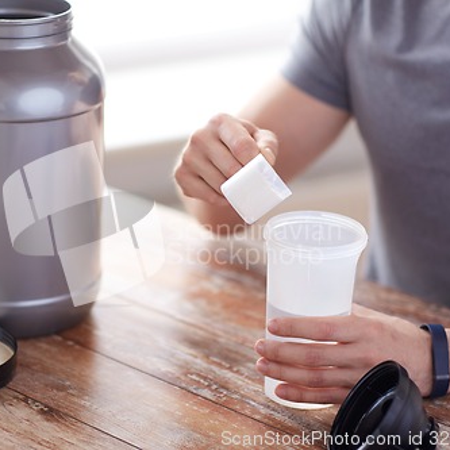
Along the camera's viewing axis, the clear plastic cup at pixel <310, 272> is 1.41 m out.
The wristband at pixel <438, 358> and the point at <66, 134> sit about 0.40 m from each other.
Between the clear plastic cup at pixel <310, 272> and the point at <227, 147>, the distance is 0.19 m.
